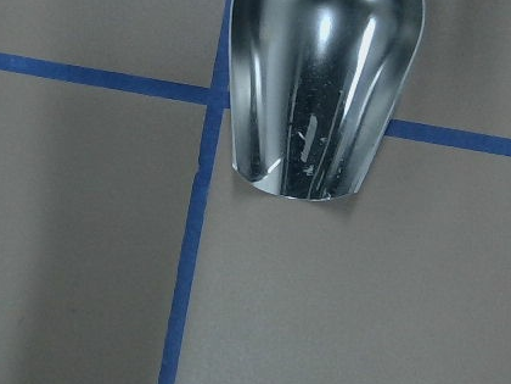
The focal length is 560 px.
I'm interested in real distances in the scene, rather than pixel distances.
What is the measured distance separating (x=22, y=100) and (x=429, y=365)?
0.933ft

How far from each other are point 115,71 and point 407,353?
236 mm

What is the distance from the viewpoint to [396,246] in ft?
1.080

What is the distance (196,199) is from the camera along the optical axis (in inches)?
13.03

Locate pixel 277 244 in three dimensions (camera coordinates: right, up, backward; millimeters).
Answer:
(13, -30, -331)

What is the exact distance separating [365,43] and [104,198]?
17.2 cm

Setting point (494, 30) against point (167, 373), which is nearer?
point (494, 30)

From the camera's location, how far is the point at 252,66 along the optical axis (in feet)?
0.966

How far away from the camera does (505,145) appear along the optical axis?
32.3cm

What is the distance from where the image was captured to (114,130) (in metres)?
0.329

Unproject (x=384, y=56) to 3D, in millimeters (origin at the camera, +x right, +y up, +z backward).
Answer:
(66, 69, -287)

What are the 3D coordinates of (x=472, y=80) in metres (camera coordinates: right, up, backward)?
(0.123, 0.064, -0.320)

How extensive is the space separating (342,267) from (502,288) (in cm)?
9.1

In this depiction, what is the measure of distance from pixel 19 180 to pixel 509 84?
11.41 inches

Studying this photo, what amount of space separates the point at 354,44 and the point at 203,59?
9.0 cm

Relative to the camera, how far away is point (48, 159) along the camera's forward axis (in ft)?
1.089

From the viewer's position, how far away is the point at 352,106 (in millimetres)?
295

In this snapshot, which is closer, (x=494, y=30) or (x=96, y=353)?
(x=494, y=30)

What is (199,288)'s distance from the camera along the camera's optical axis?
0.335 m

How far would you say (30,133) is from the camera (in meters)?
0.331
